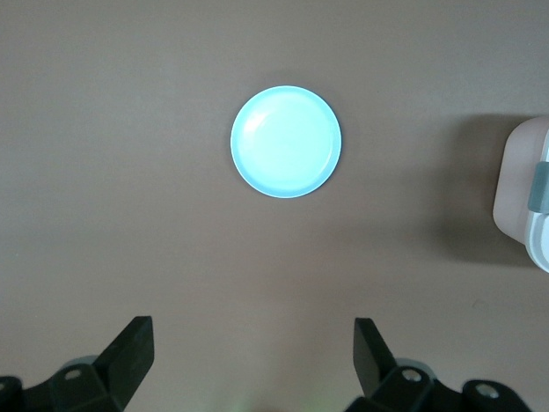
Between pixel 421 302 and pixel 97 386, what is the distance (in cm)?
63.0

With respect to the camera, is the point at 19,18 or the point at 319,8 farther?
the point at 19,18

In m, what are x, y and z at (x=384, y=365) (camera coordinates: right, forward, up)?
(0.037, 0.114, -0.054)

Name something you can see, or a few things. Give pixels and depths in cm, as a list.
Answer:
- box (528, 200): 44.3 cm

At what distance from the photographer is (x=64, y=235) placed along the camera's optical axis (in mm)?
648

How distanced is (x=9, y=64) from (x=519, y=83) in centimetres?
85.9

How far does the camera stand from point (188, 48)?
0.568m

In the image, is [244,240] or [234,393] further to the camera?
[234,393]

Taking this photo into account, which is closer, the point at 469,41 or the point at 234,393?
the point at 469,41

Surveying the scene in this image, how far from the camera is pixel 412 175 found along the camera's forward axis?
583 mm

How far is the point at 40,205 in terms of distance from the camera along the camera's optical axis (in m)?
0.640

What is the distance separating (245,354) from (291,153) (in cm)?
40.2

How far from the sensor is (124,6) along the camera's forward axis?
562 mm

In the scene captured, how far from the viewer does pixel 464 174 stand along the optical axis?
0.576 m

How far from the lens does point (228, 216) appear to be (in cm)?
61.8

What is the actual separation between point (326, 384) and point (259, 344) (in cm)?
15.8

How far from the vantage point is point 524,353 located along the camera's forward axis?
2.065 ft

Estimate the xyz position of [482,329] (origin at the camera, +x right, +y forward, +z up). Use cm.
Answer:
(38.6, 62.6, -23.0)
